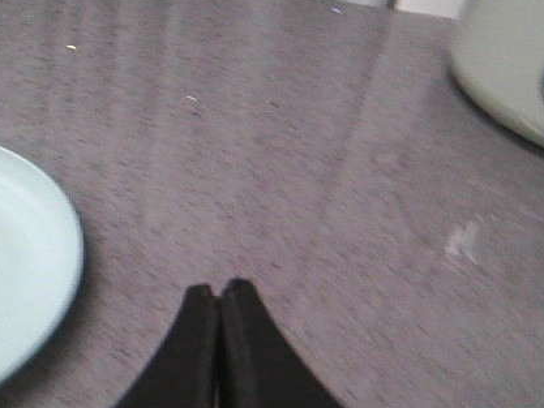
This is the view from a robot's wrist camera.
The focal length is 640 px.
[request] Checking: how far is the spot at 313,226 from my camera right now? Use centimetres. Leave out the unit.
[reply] 42.3
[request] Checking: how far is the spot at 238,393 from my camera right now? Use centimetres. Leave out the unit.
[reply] 8.2
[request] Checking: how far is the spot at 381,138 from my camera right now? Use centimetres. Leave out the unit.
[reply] 52.0
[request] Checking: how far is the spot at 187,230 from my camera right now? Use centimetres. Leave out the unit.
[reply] 39.4
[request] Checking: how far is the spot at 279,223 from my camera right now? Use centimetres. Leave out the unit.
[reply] 41.8
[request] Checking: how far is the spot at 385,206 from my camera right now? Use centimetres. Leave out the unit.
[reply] 45.5
